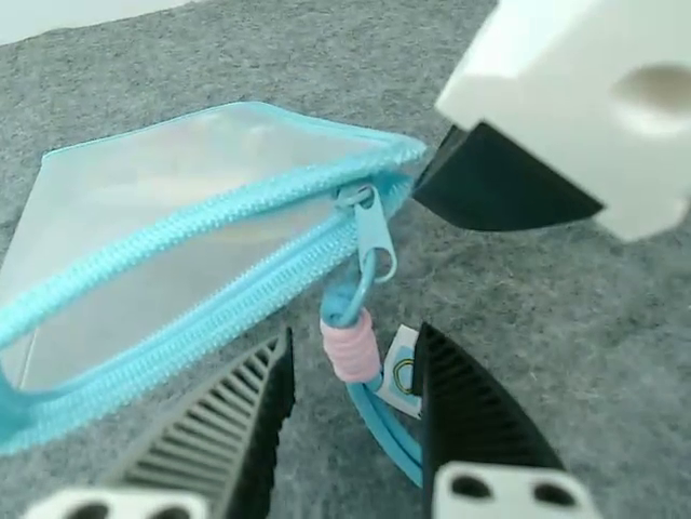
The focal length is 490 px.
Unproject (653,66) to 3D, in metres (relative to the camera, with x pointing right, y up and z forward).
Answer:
(0.038, 0.024, 0.060)

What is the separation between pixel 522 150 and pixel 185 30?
1.173 ft

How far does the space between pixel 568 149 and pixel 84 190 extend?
0.256m

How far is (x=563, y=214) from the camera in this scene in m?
0.081

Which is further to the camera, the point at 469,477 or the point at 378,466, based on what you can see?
the point at 378,466

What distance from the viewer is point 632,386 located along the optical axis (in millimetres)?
189

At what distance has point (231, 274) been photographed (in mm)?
234

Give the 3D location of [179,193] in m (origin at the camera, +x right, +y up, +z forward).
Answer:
(-0.084, 0.035, 0.251)

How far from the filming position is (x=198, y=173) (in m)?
0.258

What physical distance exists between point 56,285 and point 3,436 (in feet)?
0.114

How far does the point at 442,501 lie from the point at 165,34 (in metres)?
0.384

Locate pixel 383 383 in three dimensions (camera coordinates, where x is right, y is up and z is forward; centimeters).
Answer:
(1.6, -4.8, 19.2)

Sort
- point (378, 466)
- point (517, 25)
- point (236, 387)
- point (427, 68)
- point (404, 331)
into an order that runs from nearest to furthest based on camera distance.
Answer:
point (517, 25)
point (236, 387)
point (378, 466)
point (404, 331)
point (427, 68)

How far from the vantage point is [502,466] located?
0.265 ft

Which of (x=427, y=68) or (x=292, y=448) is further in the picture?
(x=427, y=68)

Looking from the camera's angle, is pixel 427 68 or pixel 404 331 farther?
pixel 427 68

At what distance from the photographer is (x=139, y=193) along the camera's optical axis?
0.834 ft

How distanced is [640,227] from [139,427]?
0.190 metres

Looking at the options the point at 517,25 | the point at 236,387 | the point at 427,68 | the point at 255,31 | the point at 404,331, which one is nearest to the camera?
the point at 517,25

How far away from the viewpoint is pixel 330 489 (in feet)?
0.580

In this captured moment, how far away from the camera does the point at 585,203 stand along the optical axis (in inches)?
3.00

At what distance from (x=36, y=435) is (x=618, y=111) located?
0.398 ft

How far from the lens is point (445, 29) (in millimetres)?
336
